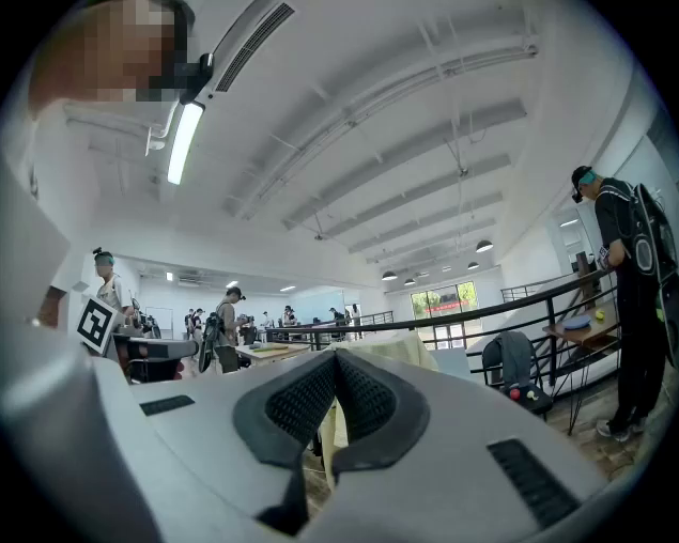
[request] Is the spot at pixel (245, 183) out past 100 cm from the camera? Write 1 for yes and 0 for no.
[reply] 1
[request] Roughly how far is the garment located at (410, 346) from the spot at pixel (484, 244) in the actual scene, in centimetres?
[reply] The distance is about 497.8 cm.
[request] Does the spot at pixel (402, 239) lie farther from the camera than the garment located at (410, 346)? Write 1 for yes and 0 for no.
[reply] 1
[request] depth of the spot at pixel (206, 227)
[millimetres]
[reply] Maybe 2562 mm.
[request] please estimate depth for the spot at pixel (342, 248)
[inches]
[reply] It's about 239.9 in away.
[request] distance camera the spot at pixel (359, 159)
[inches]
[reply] Close to 100.5 in.
